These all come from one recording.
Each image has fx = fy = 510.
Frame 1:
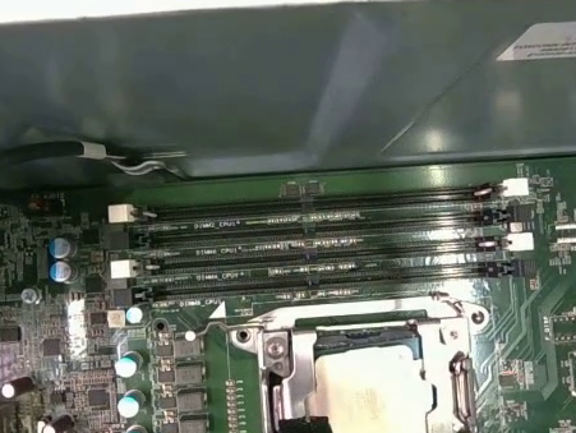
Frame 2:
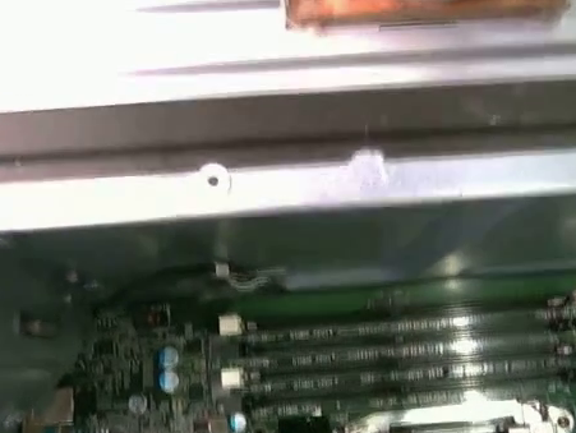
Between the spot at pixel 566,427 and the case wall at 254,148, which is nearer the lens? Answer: The nearer one is the case wall at 254,148.
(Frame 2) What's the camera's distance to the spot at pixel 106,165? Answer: It's 7.5 cm away.
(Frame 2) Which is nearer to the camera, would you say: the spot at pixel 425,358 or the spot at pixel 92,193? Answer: the spot at pixel 92,193
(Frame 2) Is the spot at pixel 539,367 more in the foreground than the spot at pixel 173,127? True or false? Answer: False.
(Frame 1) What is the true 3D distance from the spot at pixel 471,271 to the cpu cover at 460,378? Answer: Just about 4.2 cm.
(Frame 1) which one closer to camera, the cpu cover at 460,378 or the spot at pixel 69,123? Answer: It's the spot at pixel 69,123.
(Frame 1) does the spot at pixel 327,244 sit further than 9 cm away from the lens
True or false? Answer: True.
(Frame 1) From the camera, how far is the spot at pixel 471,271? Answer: Roughly 20.3 cm.
